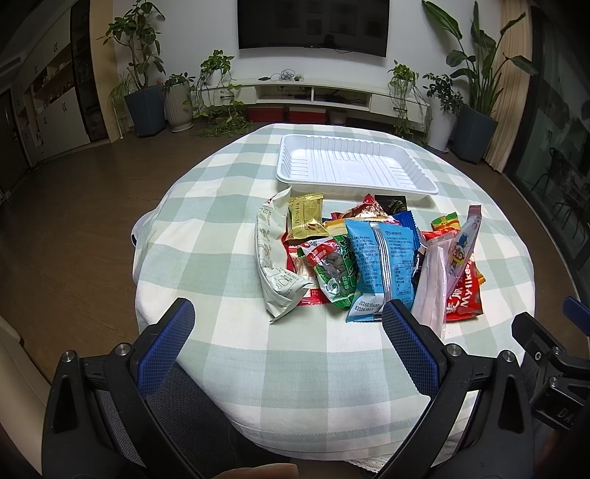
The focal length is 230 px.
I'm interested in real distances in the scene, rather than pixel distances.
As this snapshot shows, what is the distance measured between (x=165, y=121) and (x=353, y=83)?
79.29 inches

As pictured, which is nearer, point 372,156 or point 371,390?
point 371,390

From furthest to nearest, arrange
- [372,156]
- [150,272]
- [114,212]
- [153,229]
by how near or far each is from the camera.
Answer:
1. [114,212]
2. [372,156]
3. [153,229]
4. [150,272]

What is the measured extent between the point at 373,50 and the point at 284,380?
7.759ft

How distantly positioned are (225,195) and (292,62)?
2.045m

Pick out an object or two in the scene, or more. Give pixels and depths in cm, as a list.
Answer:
- white-green bag (273, 258): 25.1 cm
- empty white tray (350, 164): 46.1 cm
- green nut packet (336, 271): 24.2 cm
- round checked table (229, 228): 31.3 cm
- blue packet (382, 265): 21.9 cm
- gold packet (306, 217): 30.6 cm

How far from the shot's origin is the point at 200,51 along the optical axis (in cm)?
156.4

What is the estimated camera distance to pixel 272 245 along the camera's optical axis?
25.9cm

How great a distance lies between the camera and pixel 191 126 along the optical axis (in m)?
1.981

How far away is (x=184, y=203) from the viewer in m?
0.359

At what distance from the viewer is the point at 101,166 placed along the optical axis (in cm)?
166.9

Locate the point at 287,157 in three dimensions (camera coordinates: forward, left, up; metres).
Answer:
(0.441, 0.004, 0.154)

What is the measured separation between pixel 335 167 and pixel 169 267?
1.177ft

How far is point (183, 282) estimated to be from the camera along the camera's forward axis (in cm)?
25.0

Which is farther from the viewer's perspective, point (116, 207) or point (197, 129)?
point (197, 129)

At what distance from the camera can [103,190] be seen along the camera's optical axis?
134.8 cm

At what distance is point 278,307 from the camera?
216 mm

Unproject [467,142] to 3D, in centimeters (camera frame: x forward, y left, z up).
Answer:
(154.4, -171.7, 87.6)
